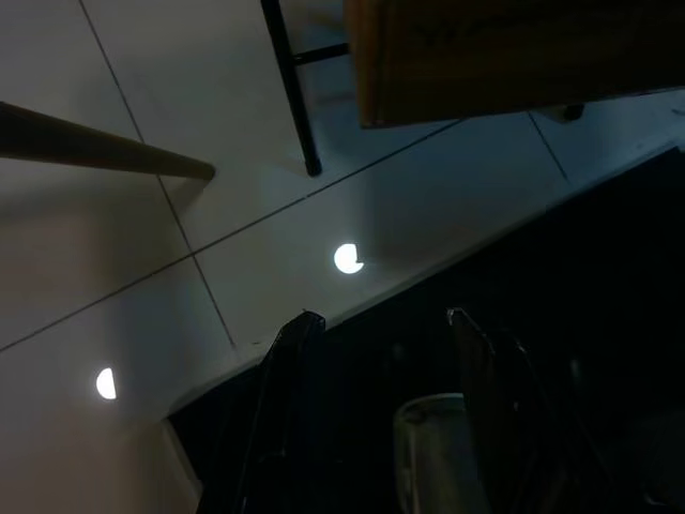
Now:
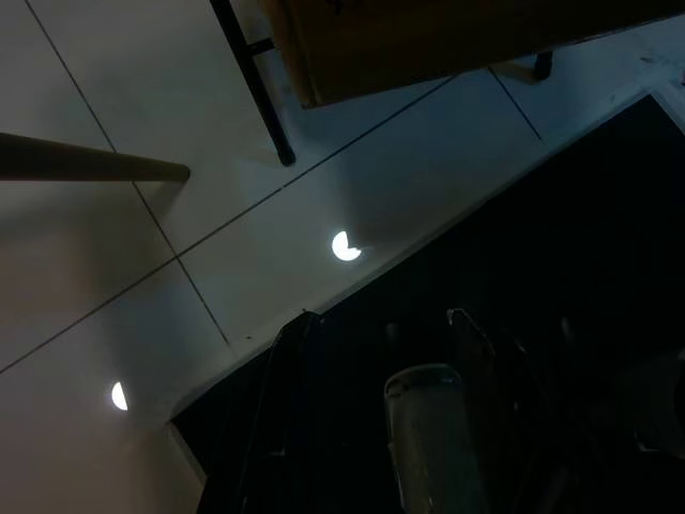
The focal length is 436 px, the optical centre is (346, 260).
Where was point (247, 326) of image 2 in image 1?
[255, 331]
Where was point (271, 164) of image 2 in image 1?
[297, 173]
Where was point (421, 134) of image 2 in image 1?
[448, 160]
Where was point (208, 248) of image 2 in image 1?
[224, 249]
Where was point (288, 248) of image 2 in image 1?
[304, 258]
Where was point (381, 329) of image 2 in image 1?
[389, 349]
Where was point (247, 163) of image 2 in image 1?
[273, 169]
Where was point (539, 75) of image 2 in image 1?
[571, 115]
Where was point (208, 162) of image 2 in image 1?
[234, 164]
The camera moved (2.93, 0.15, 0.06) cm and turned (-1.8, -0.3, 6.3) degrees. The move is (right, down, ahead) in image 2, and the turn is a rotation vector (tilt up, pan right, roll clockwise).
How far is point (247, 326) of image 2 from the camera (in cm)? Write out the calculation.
In image 1: (255, 331)
Lens distortion: small
Corrected for the turn = (255, 331) rotated by (1.8, 0.3, -6.3) degrees = (265, 326)
Shift in x = 265 - 247 = 18 px
Pixels from centre = 265 - 346 = -81 px
Depth = (focal length * move right - pixels from centre * move ahead) / shift = (436 * 2.93 - (-81) * 0.06) / 18 = (1277.48 - (-4.86)) / 18 = 1282.34 / 18 = 71.2 cm
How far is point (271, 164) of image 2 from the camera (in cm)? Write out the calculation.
In image 1: (297, 173)
Lens distortion: small
Corrected for the turn = (297, 173) rotated by (1.8, 0.3, -6.3) degrees = (289, 165)
Shift in x = 289 - 271 = 18 px
Pixels from centre = 289 - 346 = -57 px
Depth = (focal length * move right - pixels from centre * move ahead) / shift = (436 * 2.93 - (-57) * 0.06) / 18 = (1277.48 - (-3.42)) / 18 = 1280.9 / 18 = 71.2 cm
